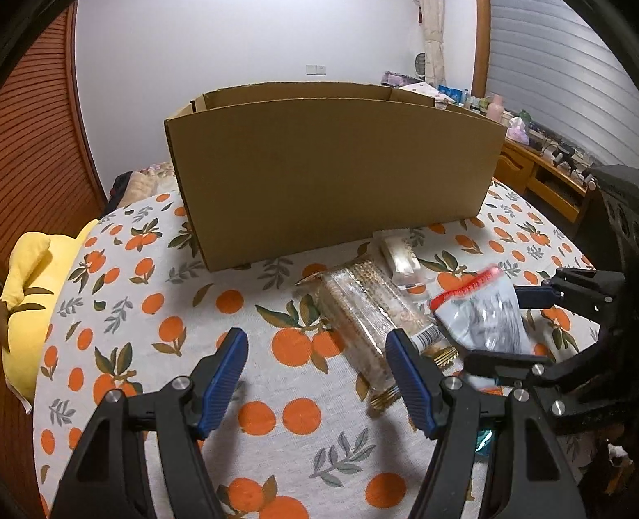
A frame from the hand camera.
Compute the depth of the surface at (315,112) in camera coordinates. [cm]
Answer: Approximately 12.9cm.
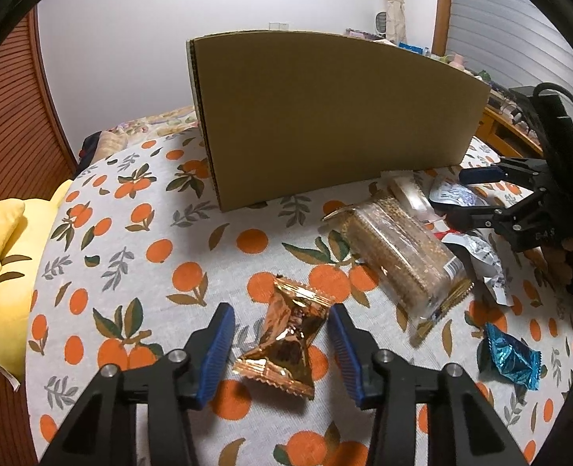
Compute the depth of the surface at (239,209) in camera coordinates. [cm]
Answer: Approximately 17.6cm.
